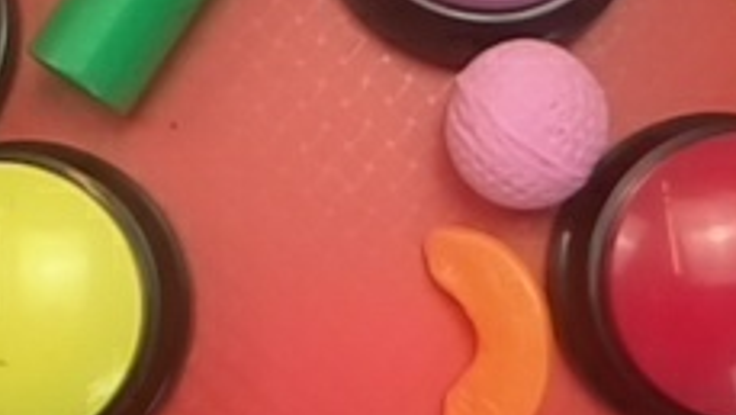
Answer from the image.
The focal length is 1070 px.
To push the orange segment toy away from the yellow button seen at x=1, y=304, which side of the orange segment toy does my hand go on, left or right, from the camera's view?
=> left
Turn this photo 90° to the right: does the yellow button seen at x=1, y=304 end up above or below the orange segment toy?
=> above
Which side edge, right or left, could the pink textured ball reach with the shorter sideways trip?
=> right
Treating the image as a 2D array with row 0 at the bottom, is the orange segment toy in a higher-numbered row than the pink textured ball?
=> no
